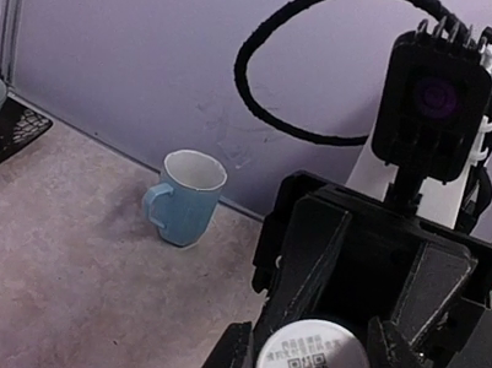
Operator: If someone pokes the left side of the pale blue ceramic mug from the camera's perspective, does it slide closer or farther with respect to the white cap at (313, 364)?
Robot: closer
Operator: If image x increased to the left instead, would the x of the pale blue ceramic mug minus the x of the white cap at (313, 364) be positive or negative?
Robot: positive
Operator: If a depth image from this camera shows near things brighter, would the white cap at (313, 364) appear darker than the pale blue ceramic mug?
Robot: no
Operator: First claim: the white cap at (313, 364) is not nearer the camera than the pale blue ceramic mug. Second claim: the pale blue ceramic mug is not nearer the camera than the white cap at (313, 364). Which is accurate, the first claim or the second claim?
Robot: the second claim
